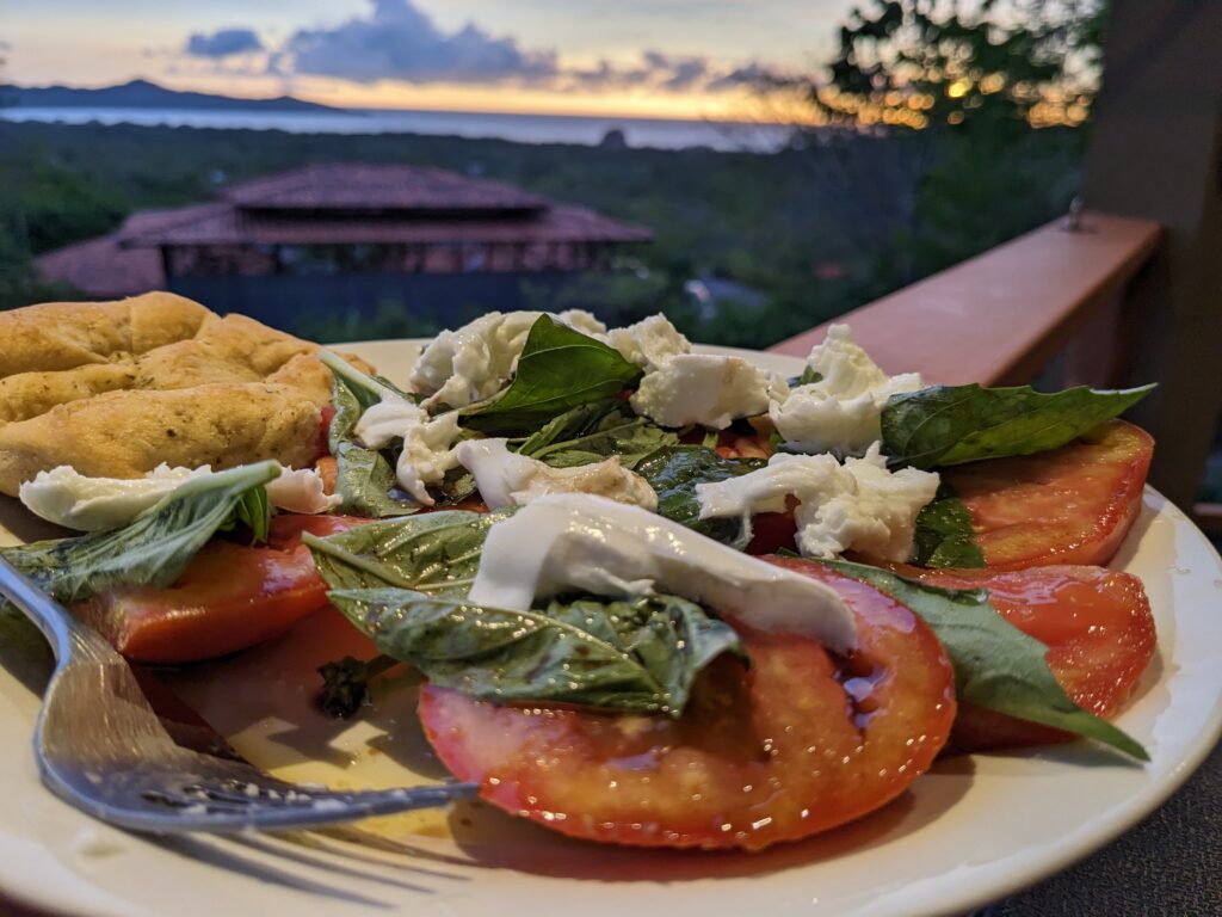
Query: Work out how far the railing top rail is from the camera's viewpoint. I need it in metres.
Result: 0.990m.
